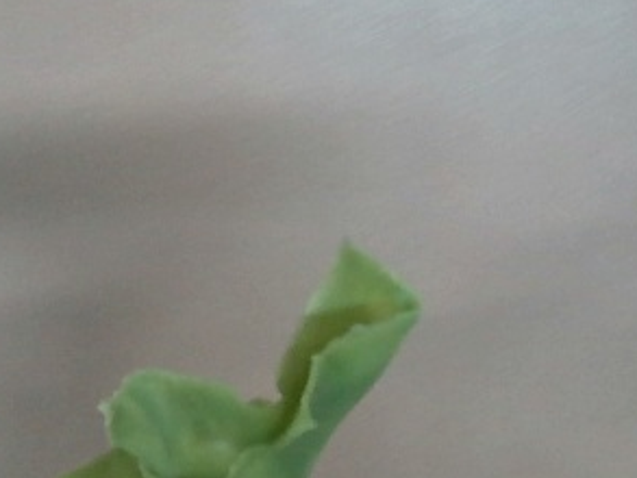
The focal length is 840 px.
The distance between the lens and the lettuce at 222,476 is 0.139 m.
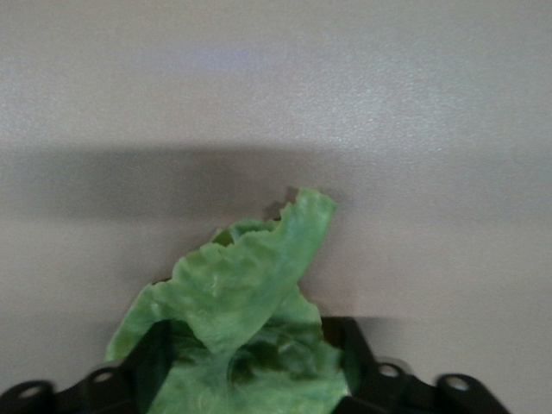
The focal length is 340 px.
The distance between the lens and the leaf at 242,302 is 0.133 m.
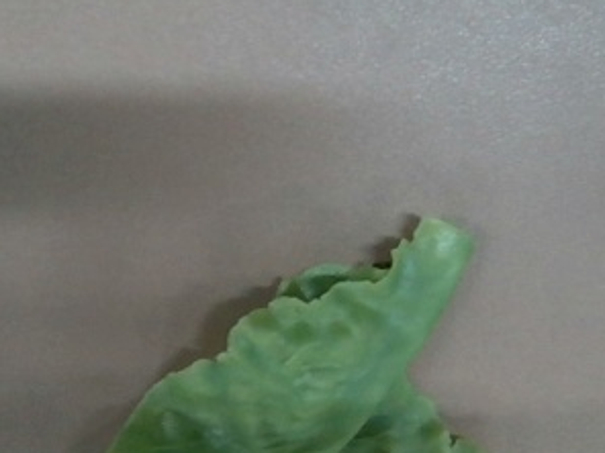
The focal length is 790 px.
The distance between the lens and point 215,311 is 0.213 m.
